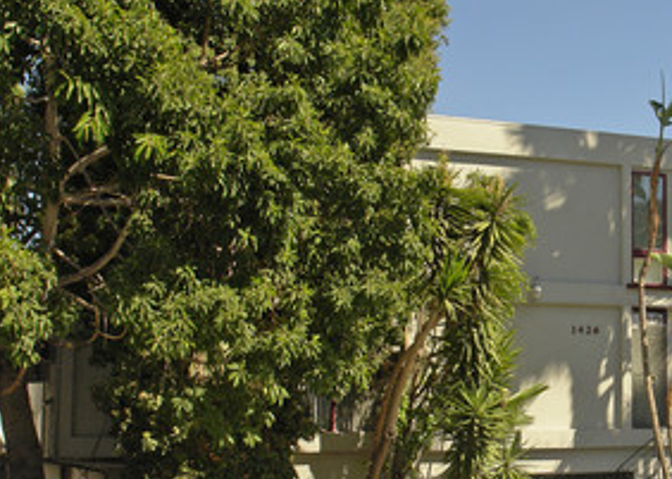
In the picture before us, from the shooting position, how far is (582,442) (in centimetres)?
1989

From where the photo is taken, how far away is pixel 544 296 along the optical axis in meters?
20.2

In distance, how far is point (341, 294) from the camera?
14062 millimetres

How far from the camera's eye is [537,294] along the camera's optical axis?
66.1 feet

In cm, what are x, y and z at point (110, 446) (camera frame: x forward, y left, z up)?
(2084, 383, -358)

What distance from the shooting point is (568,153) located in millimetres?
20845

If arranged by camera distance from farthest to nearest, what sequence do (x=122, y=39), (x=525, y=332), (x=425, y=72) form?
(x=525, y=332) → (x=425, y=72) → (x=122, y=39)

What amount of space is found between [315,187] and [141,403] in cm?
409

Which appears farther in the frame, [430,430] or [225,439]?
[430,430]

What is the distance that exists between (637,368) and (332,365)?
831cm

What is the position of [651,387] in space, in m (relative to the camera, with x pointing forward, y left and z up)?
(19.38, -5.31, -2.48)

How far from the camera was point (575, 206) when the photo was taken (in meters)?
20.8

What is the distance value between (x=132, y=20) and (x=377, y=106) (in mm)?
3399

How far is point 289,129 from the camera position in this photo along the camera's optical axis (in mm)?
13561

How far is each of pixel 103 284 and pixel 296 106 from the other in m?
2.94

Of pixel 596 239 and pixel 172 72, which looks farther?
pixel 596 239

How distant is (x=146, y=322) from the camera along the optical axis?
41.6 feet

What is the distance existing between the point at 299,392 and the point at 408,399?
2.52 metres

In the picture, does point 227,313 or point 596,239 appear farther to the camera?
point 596,239

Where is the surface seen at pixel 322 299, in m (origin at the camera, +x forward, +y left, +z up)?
(14.31, 0.15, -0.72)

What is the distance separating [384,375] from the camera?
60.2ft

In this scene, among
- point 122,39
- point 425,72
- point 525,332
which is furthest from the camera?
point 525,332

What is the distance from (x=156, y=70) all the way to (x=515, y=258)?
6961 mm
